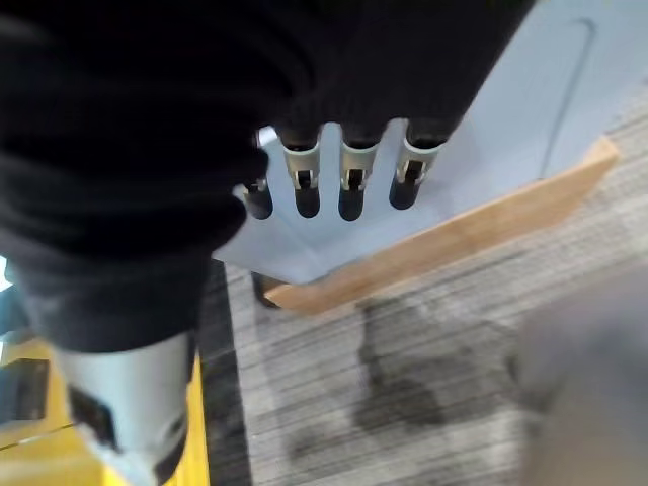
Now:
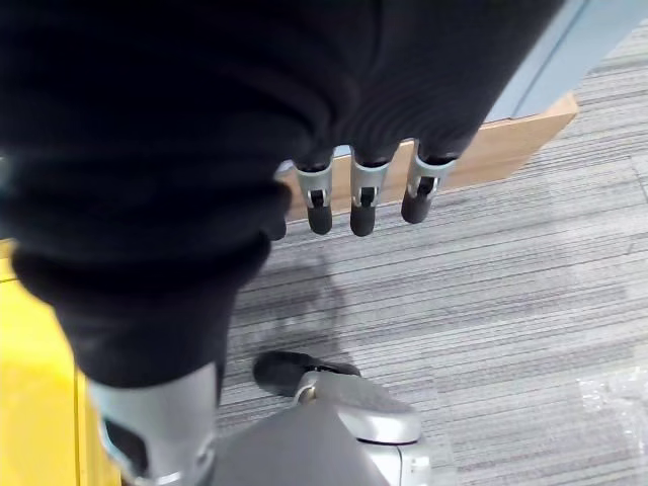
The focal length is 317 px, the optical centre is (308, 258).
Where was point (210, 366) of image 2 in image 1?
on the gripper
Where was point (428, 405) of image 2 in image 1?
out of view
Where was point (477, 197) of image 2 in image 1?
[537, 247]
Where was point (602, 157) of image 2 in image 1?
out of view
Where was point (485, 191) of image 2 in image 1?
[546, 239]
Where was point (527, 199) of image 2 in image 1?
[597, 238]
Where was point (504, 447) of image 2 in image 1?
out of view
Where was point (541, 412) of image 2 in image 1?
out of view
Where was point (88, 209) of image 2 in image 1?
on the gripper
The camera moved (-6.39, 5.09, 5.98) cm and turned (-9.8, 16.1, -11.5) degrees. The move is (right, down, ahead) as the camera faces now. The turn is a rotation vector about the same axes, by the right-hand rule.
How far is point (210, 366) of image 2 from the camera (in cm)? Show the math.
Match in image 1: it moves with the camera, so can't triangulate
Estimated depth ≈ 7.7 cm
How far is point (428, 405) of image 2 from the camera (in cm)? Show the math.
Match in image 1: out of view, so can't triangulate
Estimated depth ≈ 52.3 cm
